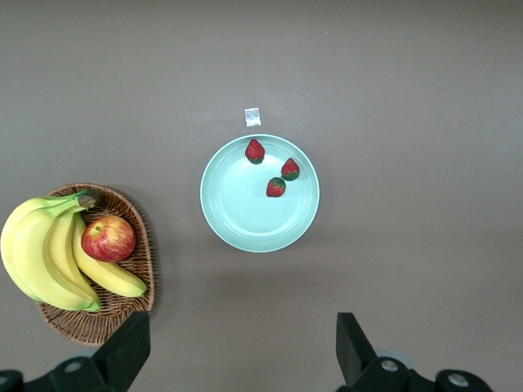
If the camera were level and pointing due south, would the brown wicker basket at (84, 327) be toward the east or west?
1. west
2. east
2
Suppose a fan blew on the brown wicker basket at (84, 327) from the side that faces the centre of the picture. Which way would it get pushed, left or right?
1. right
2. left
2
